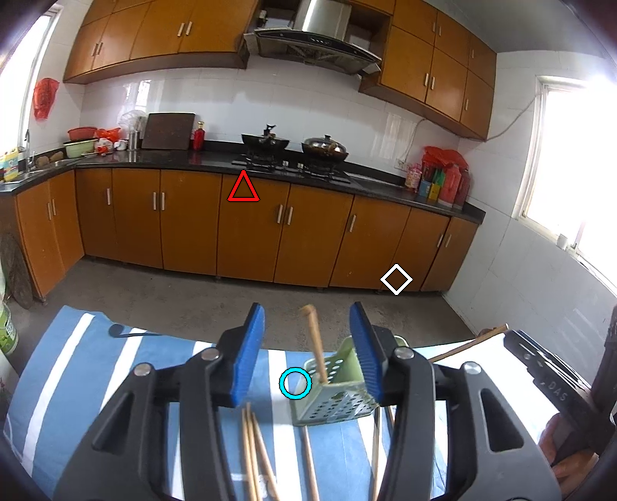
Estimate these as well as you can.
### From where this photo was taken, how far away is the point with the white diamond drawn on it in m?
Roughly 1.67 metres.

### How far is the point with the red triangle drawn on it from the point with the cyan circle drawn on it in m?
Roughly 1.08 metres.

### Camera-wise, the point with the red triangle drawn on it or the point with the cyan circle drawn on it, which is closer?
The point with the cyan circle drawn on it.

